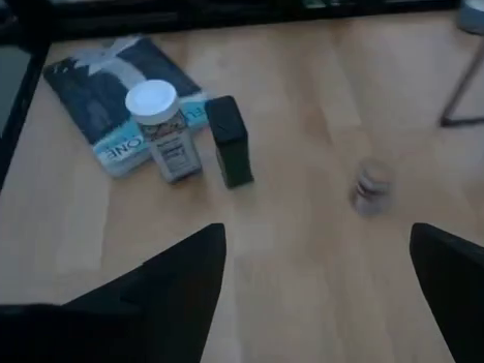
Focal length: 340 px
Relative to where the gripper currently aims, the white-lidded jar at (151,99) lies 13.1 cm left and 1.6 cm up.
In the gripper's forward direction, the gap from the tips to the white-lidded jar at (151,99) measures 20.6 cm.
